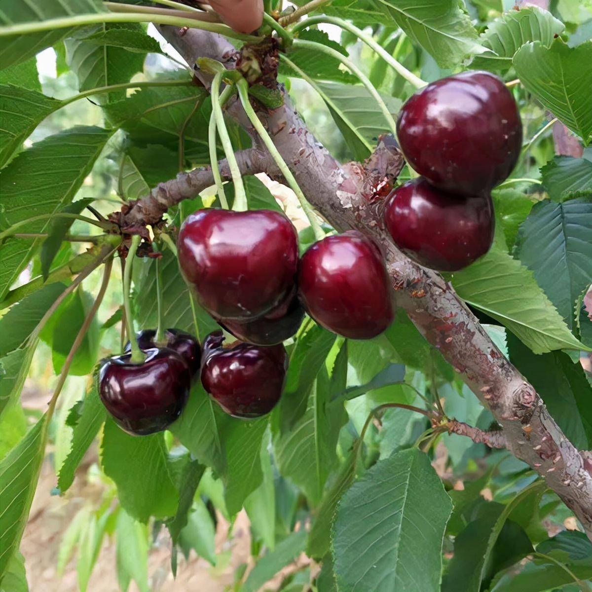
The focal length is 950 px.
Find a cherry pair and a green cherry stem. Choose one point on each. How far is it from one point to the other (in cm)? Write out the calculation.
Cherry pair: pixel (454, 167), depth ≈ 19.3 cm
Green cherry stem: pixel (278, 159), depth ≈ 21.6 cm
Gap across the image ≈ 3.6 cm
Depth gap = 21.6 - 19.3 = 2.3 cm
Total distance = √(gap across the image² + depth gap²) = √(3.6² + 2.3²) = 4.3 cm
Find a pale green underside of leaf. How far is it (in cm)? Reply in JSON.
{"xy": [514, 302], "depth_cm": 24.6}
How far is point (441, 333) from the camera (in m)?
0.234
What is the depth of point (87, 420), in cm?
31.4
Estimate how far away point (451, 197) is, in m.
0.202
